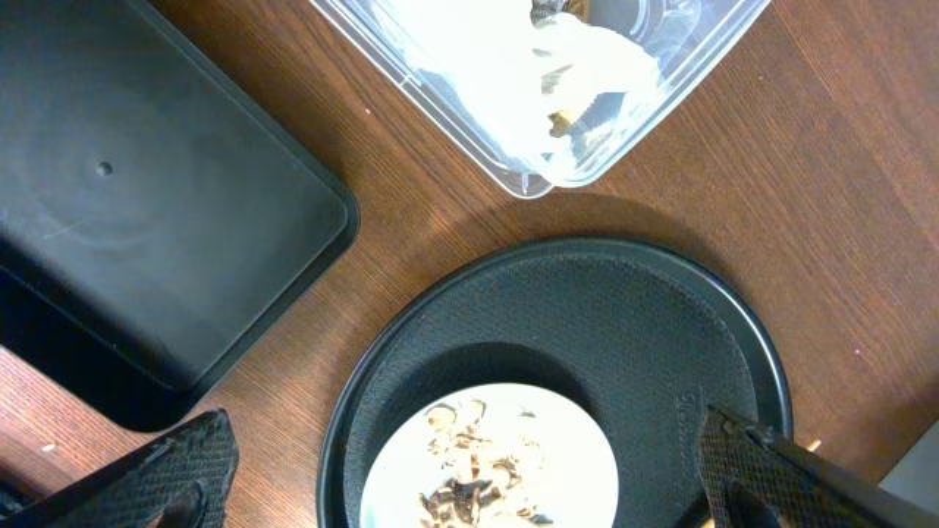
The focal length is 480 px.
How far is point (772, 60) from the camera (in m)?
0.350
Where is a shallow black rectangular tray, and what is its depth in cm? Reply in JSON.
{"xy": [181, 220], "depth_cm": 29.1}
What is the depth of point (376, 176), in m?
0.310
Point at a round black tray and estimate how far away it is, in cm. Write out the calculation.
Position in the image: (597, 320)
Endpoints: (347, 383), (783, 381)
Apparent span = √((783 − 347)² + (383 − 381)²) = 436 px
Physical span ≈ 33.3 cm
Distance from the camera = focal length × physical span ÷ apparent span = 480 × 33.3 ÷ 436 = 36.7 cm
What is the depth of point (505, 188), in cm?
32.3
